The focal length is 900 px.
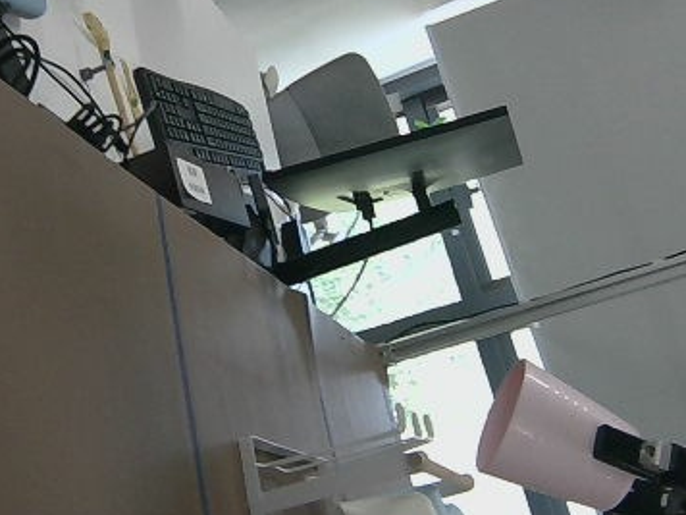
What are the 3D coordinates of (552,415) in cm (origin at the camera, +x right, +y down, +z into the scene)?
(14.3, 10.9, 64.0)

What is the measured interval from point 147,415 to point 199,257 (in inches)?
9.76

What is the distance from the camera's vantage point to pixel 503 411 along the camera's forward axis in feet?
2.20

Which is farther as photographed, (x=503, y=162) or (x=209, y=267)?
(x=503, y=162)

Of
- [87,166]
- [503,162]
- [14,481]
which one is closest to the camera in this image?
[14,481]

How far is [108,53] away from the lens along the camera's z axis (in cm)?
112.7

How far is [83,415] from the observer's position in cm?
63.3

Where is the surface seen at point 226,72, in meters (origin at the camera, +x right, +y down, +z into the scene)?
(-0.216, -0.344, 1.642)

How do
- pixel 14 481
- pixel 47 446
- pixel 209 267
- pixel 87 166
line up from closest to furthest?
pixel 14 481 → pixel 47 446 → pixel 87 166 → pixel 209 267

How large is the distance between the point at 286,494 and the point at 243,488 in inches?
1.65

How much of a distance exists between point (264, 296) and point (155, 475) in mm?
422

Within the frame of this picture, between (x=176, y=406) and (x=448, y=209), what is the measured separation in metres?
0.66

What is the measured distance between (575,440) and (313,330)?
64.9cm

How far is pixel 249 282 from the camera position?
3.498 feet

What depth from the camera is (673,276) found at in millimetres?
1463

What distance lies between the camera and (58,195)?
0.69m

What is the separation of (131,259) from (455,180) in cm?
73.0

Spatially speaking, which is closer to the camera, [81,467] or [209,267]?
[81,467]

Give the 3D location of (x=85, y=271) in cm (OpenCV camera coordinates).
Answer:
(-20.4, 1.1, 69.9)

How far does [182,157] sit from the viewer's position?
3.577 feet

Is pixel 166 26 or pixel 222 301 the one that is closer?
pixel 222 301

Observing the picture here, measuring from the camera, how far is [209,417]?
0.84 metres

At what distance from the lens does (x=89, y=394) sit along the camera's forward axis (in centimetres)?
65.0
